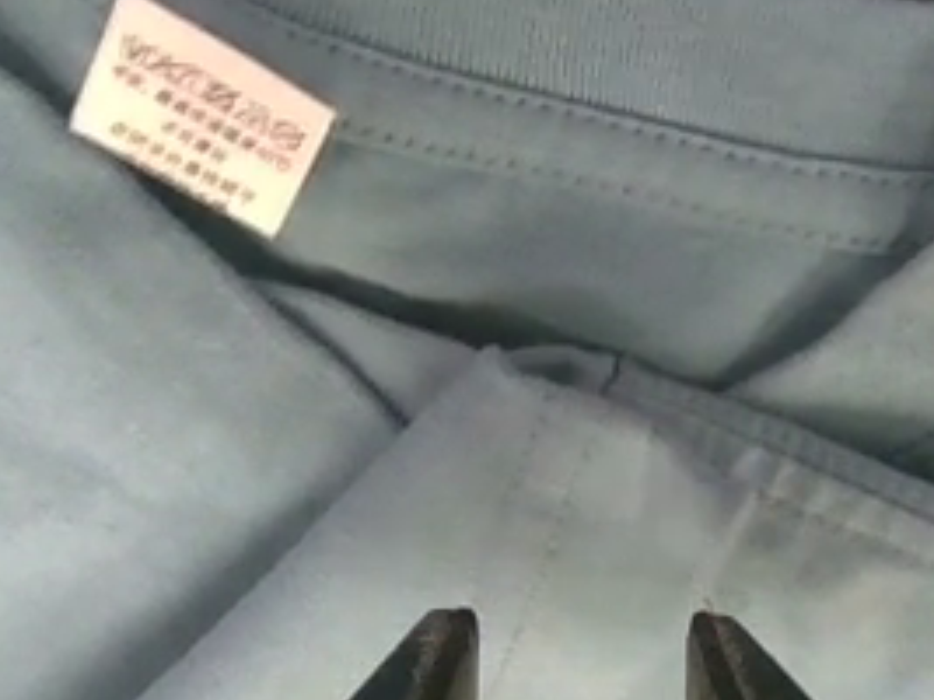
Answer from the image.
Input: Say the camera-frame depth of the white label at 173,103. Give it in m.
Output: Close to 0.148 m.
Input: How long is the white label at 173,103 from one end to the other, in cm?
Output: About 2.6 cm.
